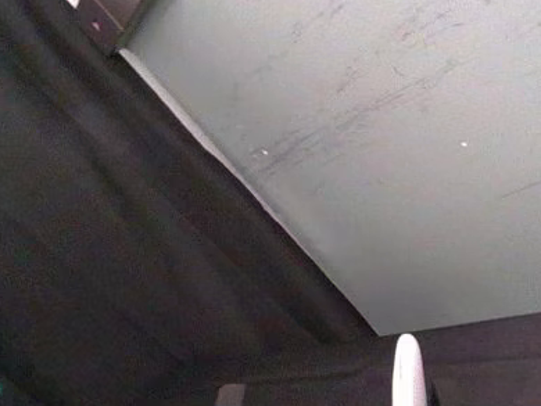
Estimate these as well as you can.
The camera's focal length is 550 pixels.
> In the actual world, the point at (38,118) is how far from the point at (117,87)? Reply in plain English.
Roughly 5.4 in in a straight line.
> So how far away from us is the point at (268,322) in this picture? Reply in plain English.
About 40.7 in from the camera.
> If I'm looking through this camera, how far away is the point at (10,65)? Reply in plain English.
36.1 in, roughly.
